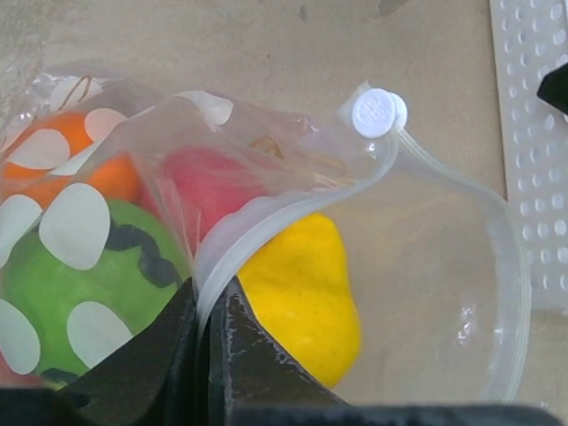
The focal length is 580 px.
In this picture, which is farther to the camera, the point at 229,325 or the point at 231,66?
the point at 231,66

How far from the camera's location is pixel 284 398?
7.7 centimetres

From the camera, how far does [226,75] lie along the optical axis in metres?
0.37

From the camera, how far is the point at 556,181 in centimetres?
33.6

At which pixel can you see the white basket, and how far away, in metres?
[528, 60], 0.365 metres

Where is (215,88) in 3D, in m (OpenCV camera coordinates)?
(-0.044, -0.079, 0.364)

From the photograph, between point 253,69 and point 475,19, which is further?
point 475,19

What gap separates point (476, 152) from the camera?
0.39 m

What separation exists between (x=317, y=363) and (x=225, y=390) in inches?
7.07

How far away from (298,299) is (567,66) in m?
0.18

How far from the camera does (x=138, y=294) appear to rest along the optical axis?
0.700 feet

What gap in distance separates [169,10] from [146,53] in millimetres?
33

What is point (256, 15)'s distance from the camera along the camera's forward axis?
0.38 metres

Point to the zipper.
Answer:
[298, 202]

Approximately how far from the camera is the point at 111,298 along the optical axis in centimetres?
21.0

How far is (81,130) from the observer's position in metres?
0.26

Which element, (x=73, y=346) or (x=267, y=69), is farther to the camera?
(x=267, y=69)

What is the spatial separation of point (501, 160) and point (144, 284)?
272 millimetres

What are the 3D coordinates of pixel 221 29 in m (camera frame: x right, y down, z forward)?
(-0.041, -0.119, 0.370)
